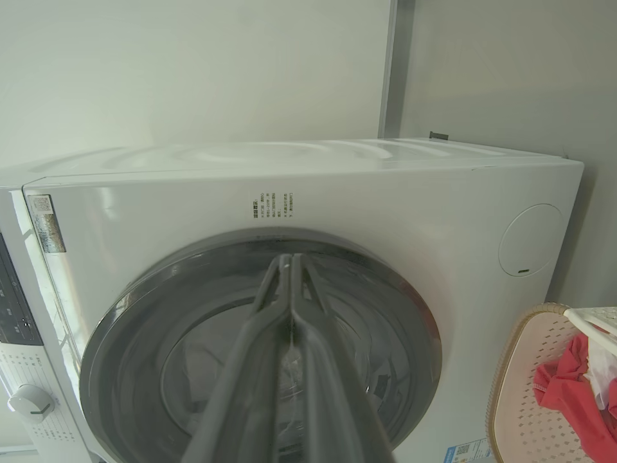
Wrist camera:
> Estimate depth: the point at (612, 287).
~40.3 cm
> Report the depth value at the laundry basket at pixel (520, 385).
~41.8 cm
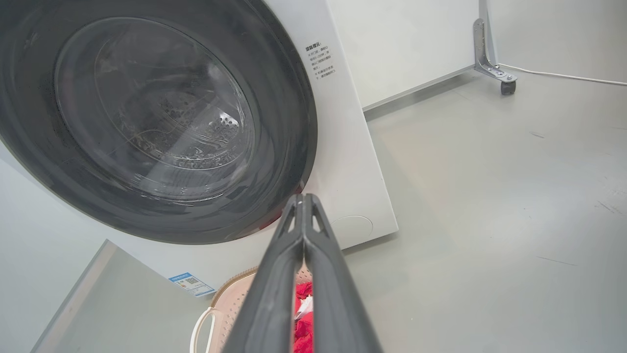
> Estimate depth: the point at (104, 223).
~45.2 cm
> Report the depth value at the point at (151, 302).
~80.9 cm
